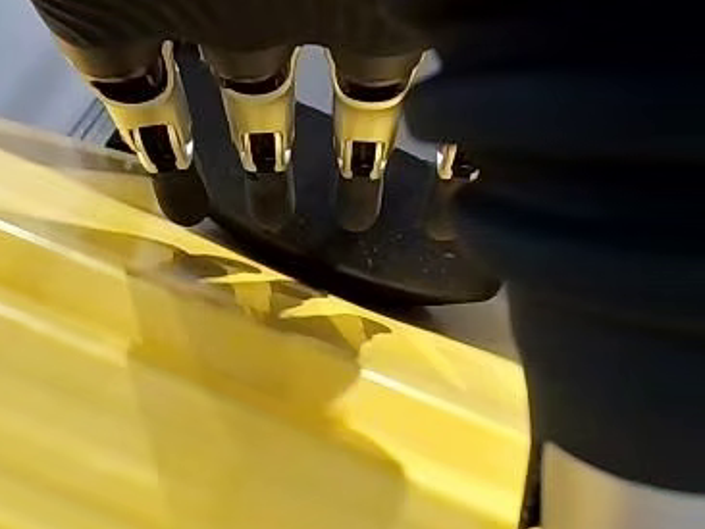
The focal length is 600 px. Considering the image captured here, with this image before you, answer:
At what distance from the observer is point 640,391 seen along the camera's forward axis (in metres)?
0.053

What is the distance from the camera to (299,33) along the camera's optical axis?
0.302 feet

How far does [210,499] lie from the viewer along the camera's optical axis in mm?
75

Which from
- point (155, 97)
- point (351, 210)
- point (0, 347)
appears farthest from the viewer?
point (351, 210)

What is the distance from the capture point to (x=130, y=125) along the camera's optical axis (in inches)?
5.80

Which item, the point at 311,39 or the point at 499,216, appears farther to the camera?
the point at 311,39

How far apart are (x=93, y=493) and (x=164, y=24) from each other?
68mm

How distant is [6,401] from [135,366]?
0.019 m

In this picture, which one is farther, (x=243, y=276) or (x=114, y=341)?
(x=243, y=276)

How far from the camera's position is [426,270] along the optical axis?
204mm

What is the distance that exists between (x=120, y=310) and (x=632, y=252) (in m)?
0.061

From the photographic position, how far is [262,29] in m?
0.091

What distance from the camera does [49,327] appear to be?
75 mm

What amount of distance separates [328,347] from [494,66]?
4.1cm

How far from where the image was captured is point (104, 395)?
2.94 inches

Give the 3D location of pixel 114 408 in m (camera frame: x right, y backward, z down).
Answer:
(-0.031, -0.075, 0.019)

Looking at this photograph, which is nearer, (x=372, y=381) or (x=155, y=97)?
(x=372, y=381)

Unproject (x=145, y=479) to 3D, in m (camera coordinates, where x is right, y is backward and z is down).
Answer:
(-0.028, -0.075, 0.029)

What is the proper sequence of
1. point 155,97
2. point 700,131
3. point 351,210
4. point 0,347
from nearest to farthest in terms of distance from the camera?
point 700,131 → point 0,347 → point 155,97 → point 351,210

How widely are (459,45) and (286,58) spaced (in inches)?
3.92

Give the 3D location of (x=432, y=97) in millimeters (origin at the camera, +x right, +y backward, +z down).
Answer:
(7, -61, -15)

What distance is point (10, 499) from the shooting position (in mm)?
75
